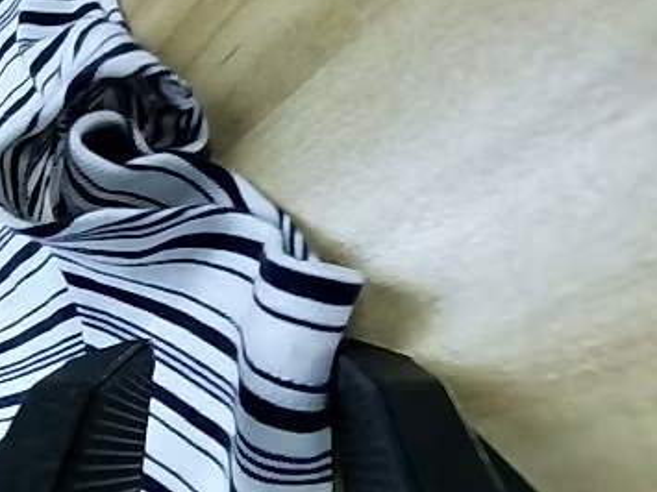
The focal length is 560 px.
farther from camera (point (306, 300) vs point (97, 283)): Point (97, 283)
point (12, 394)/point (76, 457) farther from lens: Point (12, 394)
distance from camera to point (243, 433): 9 centimetres
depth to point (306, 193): 11 centimetres
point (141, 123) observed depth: 12 centimetres
